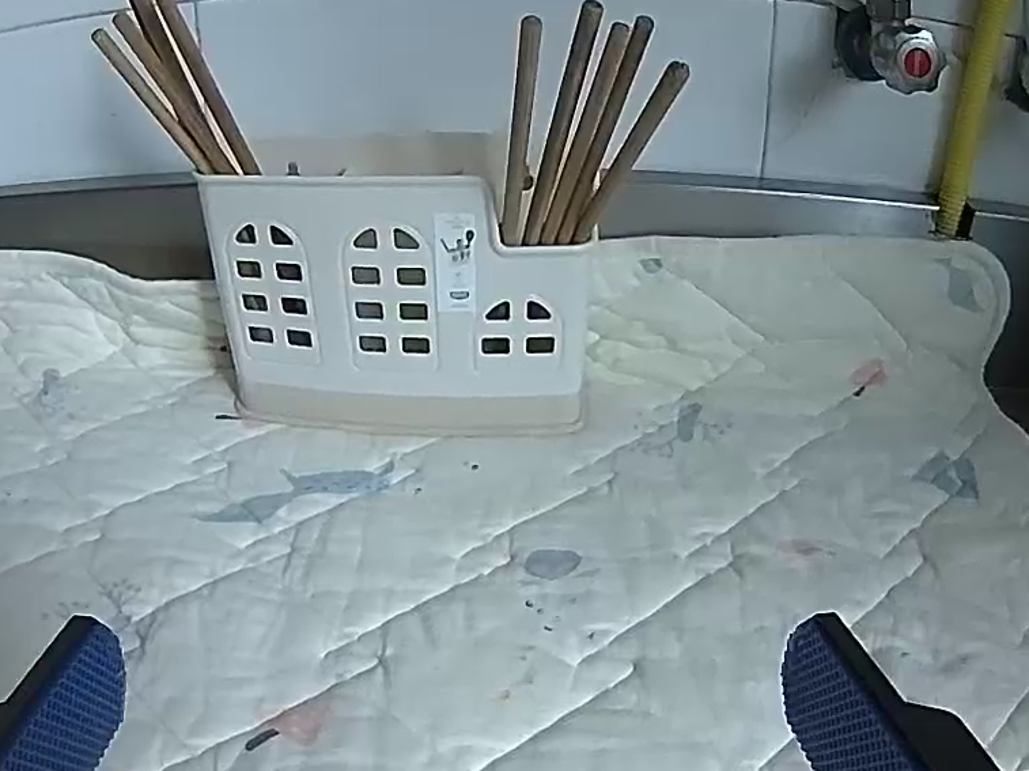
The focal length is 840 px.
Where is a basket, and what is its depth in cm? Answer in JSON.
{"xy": [378, 303], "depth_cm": 40.5}
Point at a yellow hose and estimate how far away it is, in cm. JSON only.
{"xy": [967, 113], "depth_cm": 40.0}
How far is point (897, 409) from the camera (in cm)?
43.7
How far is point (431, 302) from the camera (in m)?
0.401
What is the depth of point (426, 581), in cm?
34.3
